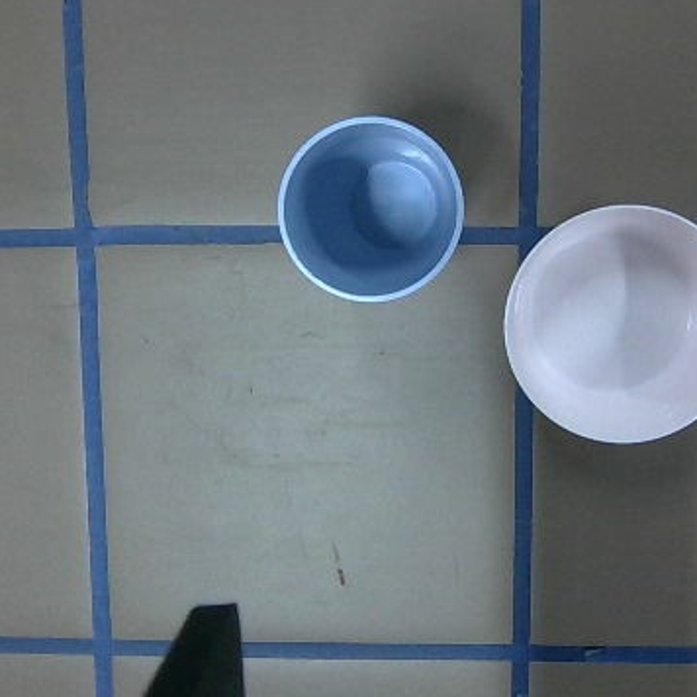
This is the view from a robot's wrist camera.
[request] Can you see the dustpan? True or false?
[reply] False
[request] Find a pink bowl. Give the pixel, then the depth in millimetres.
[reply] (627,324), 487 mm
